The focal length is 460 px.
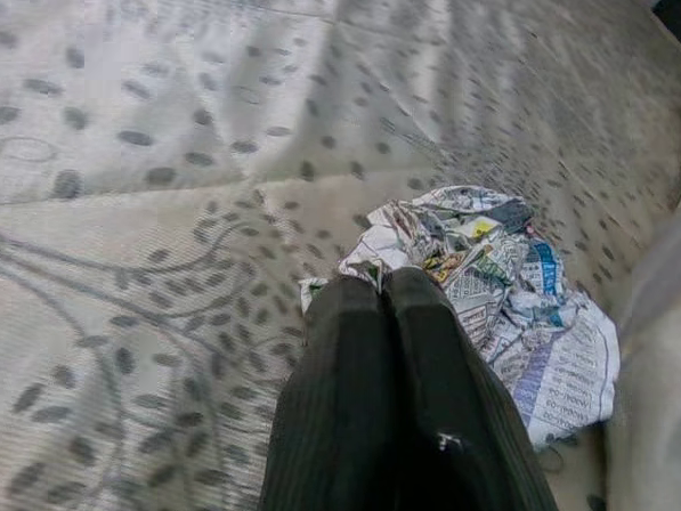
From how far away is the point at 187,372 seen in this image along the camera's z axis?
3.60 inches

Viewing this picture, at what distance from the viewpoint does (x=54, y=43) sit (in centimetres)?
12.9

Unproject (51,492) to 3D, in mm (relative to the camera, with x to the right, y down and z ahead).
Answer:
(-45, 37, 72)

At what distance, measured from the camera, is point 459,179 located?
0.595 ft

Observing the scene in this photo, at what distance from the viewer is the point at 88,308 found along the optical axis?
91 millimetres

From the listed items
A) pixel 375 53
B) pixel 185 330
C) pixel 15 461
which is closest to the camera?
pixel 15 461

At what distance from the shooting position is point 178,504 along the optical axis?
7.8 centimetres

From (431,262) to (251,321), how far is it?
0.188 feet

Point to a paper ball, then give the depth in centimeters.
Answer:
(491, 288), 13.3 centimeters

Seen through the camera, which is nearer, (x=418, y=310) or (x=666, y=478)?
(x=418, y=310)

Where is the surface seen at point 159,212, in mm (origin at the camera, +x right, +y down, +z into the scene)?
(-44, -10, 112)

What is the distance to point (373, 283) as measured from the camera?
123 millimetres

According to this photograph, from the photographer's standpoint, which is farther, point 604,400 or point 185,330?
point 604,400

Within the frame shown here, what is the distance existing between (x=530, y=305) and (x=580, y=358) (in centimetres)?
1.9

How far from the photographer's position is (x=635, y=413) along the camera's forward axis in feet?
0.413

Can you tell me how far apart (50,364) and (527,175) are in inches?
7.86

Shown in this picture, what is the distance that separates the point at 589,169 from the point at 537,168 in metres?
0.051

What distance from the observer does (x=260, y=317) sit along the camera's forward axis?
0.343ft
